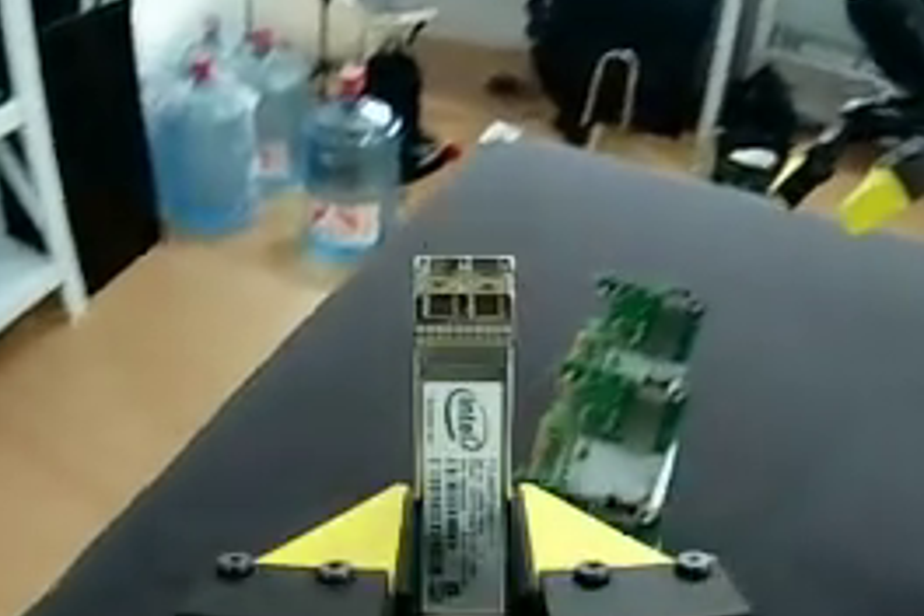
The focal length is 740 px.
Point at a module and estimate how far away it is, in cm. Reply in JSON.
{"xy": [610, 428], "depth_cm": 35.2}
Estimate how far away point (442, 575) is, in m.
0.100
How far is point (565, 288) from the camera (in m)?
0.648
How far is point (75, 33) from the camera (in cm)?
150.0
